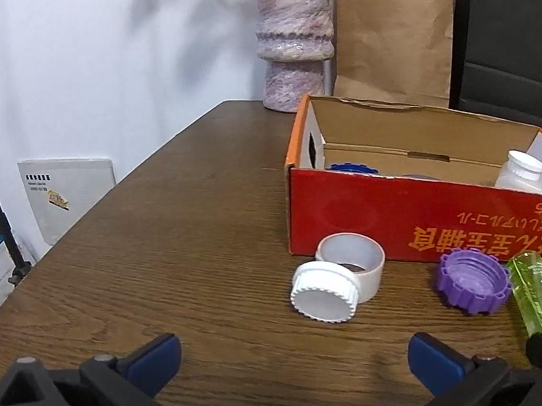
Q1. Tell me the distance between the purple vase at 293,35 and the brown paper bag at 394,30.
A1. About 7.1 inches.

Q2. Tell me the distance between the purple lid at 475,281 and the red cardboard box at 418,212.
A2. About 2.5 inches.

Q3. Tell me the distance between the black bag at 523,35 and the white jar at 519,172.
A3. About 13.6 inches.

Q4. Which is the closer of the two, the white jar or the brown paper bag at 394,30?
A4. The white jar.

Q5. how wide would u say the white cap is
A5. About 1.5 inches.

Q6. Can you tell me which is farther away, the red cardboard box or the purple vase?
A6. The purple vase.

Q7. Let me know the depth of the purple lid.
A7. About 8.7 inches.

